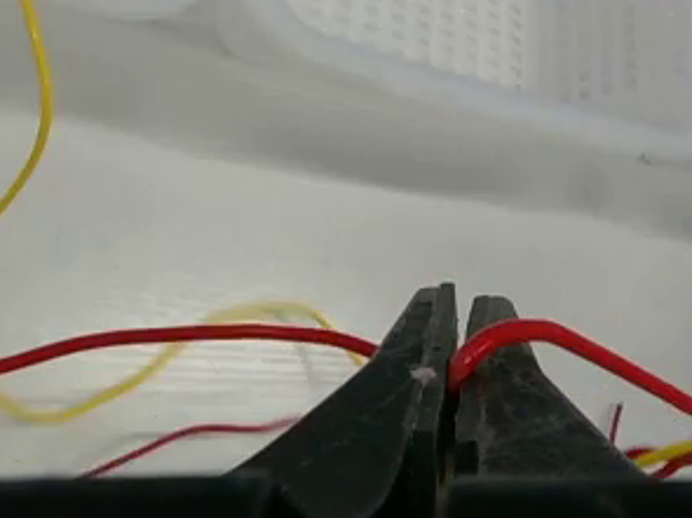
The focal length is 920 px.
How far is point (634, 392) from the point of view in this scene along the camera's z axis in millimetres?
519

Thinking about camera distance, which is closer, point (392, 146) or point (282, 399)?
point (282, 399)

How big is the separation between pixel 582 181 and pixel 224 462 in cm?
25.9

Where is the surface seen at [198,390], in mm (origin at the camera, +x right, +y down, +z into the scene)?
(-59, 53, 395)

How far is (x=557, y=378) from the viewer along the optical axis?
0.49 metres

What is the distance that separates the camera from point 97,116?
389mm

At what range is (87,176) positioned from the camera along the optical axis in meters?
0.38

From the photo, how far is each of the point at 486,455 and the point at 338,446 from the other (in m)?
0.01

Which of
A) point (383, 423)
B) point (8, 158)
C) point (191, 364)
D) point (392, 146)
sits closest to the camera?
point (383, 423)

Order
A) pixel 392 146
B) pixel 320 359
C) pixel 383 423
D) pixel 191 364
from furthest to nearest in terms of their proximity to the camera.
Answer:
pixel 392 146, pixel 320 359, pixel 191 364, pixel 383 423

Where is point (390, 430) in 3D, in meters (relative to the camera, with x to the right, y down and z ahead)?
(0.005, 0.017, 0.091)

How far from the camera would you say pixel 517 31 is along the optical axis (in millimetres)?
504

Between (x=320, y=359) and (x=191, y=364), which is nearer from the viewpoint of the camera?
(x=191, y=364)

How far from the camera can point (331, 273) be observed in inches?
17.03

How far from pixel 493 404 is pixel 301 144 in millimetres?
346

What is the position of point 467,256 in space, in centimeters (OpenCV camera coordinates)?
(6.4, -0.1, 47.3)

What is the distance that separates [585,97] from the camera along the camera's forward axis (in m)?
0.49

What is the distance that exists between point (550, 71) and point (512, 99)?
155mm

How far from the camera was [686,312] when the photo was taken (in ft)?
1.81

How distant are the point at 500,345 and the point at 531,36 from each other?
424mm

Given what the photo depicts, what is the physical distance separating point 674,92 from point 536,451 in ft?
1.33

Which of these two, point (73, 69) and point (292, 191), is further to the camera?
point (292, 191)

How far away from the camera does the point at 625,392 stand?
0.52m
